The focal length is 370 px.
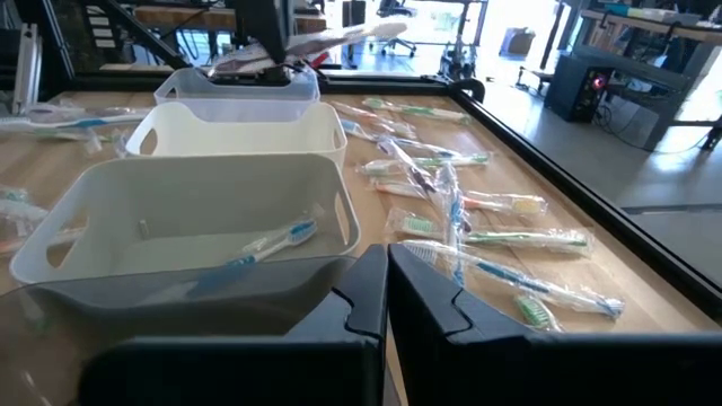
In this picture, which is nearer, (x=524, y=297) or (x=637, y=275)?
(x=524, y=297)

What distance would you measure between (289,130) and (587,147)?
3.080 m

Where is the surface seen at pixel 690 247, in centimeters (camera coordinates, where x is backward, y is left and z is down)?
(-183.6, -167.4, 23.6)

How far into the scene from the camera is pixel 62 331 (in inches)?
7.85

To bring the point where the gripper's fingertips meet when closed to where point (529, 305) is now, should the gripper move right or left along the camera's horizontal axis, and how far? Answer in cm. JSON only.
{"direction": "right", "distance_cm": 12.5}

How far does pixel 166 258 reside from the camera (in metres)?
0.315

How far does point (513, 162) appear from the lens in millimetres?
528

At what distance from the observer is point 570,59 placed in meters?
3.258

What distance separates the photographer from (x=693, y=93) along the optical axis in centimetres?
276.5

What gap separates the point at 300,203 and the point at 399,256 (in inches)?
10.36

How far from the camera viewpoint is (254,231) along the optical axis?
1.162 ft

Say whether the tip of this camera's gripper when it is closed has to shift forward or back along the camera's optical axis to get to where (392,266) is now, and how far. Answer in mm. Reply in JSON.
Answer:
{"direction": "back", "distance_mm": 18}

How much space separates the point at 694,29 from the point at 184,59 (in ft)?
11.377

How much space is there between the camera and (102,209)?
28.7 centimetres

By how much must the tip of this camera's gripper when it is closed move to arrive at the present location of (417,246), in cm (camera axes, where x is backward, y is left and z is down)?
(-21.4, -4.1, 2.1)

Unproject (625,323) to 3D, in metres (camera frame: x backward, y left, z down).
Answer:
(-0.294, -0.215, 0.099)

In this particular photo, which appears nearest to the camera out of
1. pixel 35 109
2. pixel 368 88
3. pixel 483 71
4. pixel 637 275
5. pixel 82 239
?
pixel 82 239

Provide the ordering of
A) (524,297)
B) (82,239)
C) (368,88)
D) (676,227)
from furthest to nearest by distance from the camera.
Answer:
(676,227)
(368,88)
(524,297)
(82,239)

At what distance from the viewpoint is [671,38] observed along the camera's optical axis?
283.0cm

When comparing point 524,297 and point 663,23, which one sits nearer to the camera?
point 524,297

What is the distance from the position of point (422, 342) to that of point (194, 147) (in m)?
0.429

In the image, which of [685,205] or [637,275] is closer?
[637,275]

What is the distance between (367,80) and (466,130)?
27.0 cm

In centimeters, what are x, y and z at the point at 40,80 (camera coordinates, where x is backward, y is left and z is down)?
(-60.5, 52.9, -19.9)

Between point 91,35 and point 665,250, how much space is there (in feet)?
6.547

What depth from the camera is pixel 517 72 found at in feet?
13.126

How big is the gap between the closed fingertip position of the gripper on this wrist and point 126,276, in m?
0.168
